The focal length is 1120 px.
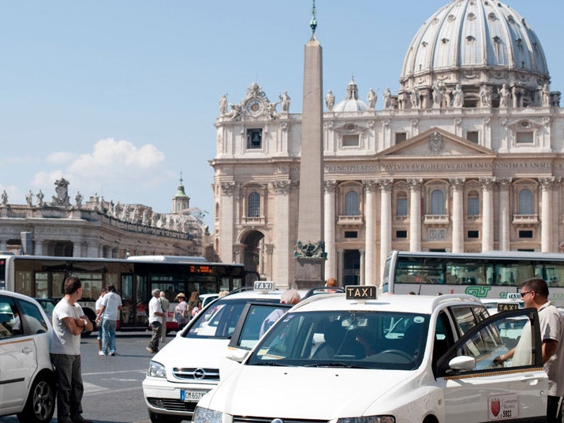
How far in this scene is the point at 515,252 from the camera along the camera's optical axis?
138ft

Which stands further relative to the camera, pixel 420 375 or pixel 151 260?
pixel 151 260

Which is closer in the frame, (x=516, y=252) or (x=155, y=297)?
(x=155, y=297)

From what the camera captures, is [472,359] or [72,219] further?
[72,219]

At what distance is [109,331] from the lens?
996 inches

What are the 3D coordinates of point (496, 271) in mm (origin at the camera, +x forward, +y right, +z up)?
(41258, 7817, -2173)

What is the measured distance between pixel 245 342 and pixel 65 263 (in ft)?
78.5

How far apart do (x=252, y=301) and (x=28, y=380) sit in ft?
9.39

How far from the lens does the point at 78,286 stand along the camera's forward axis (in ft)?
39.3

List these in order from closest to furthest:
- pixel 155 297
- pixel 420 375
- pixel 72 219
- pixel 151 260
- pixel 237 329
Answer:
pixel 420 375, pixel 237 329, pixel 155 297, pixel 151 260, pixel 72 219

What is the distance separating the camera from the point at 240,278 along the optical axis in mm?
41248

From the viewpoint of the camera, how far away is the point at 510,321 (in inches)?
385

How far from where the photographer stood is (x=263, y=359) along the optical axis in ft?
29.4

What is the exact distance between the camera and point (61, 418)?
12125 mm

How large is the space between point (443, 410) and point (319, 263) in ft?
128

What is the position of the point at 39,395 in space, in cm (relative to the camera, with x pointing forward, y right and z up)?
(1217, -265, -202)

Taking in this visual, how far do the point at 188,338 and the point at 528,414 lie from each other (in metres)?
5.14

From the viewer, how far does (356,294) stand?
9.47 meters

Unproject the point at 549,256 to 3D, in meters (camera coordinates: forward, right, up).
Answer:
(41.65, 9.82, -1.64)

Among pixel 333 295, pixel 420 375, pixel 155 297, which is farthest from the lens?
pixel 155 297

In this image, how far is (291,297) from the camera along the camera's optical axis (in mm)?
14883

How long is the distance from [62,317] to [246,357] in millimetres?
3532

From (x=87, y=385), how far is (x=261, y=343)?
899cm
